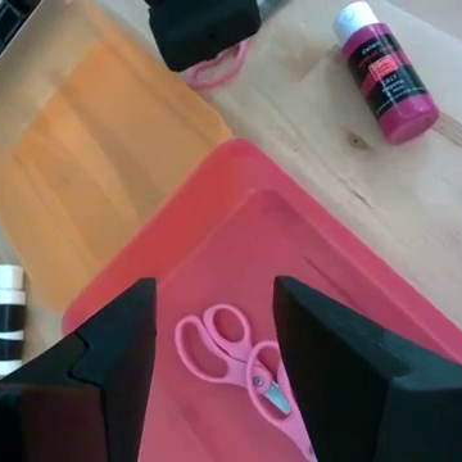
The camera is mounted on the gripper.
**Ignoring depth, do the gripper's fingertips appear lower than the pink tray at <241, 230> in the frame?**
Yep

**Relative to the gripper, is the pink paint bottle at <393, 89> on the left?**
Nope

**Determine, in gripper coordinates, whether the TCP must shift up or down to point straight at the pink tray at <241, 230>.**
Down

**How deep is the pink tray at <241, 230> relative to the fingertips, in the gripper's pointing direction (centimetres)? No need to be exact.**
About 20 centimetres

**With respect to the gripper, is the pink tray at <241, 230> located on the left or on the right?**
Right

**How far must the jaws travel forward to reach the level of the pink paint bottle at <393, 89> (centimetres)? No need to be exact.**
About 18 centimetres

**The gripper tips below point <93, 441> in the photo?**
Nope

